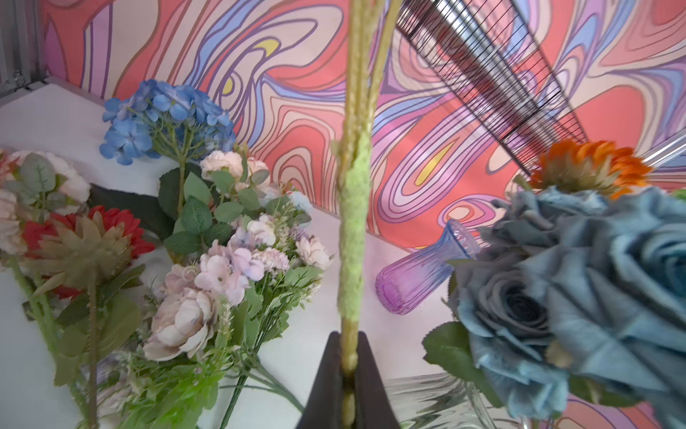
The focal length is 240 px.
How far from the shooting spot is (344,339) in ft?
0.24

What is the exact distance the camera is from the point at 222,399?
281mm

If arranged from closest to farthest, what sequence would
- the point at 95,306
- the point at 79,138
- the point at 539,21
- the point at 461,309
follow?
the point at 461,309 < the point at 95,306 < the point at 79,138 < the point at 539,21

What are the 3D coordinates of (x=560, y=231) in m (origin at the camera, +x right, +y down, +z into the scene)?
(0.119, 0.011, 0.133)

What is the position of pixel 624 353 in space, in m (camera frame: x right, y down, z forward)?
(0.119, 0.057, 0.102)

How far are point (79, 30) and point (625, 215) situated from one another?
2.215ft

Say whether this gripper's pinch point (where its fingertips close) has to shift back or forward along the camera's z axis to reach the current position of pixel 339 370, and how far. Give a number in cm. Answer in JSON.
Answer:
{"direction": "back", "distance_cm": 2.1}

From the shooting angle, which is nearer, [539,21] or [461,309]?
[461,309]

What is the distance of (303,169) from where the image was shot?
0.58 metres

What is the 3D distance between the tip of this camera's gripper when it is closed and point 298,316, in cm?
33.6

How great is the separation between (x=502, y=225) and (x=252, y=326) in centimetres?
27.3

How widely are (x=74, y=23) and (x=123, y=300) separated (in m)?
0.43

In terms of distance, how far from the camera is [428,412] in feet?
0.93

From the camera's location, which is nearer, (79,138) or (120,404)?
(120,404)

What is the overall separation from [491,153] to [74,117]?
0.83 m

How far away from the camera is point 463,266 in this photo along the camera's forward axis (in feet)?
0.65

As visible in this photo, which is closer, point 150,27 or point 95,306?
point 95,306

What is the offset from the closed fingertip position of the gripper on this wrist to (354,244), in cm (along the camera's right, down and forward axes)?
(0.3, -4.2, -2.6)

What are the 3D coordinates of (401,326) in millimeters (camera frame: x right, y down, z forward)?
(126, 242, 537)

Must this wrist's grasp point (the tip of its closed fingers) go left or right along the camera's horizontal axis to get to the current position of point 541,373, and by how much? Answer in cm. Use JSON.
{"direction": "right", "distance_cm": 11.3}

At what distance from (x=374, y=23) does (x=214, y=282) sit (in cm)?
25.3

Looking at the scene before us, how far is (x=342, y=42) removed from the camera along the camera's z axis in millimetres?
433

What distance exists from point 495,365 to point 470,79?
51.2 cm

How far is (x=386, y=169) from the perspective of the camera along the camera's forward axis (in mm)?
613

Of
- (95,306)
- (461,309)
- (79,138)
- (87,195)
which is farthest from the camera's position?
(79,138)

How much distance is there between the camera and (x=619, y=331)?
0.10 meters

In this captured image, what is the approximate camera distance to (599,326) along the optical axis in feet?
0.35
